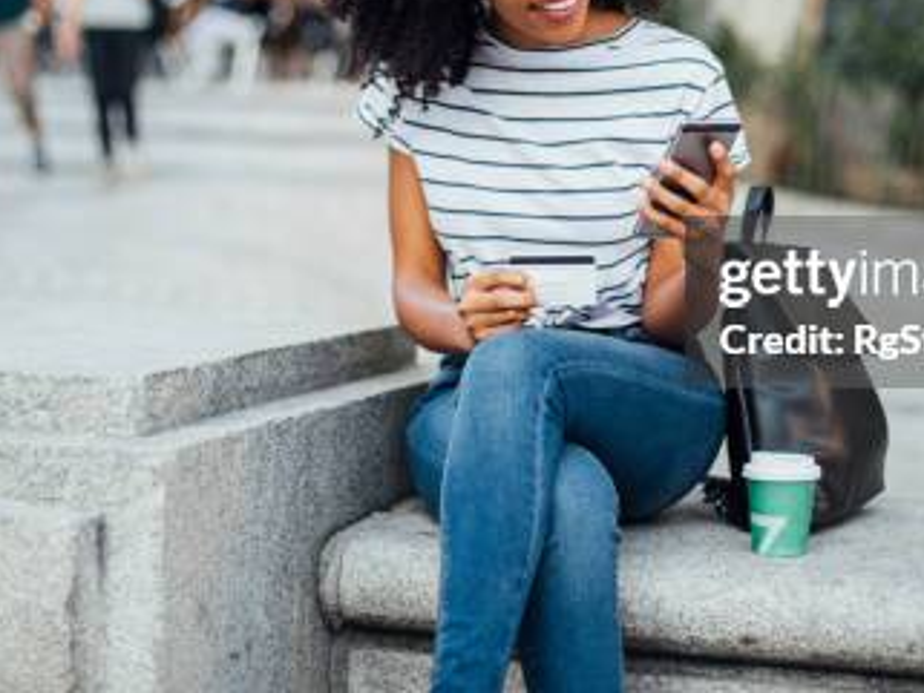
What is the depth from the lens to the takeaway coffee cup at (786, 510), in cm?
281.8
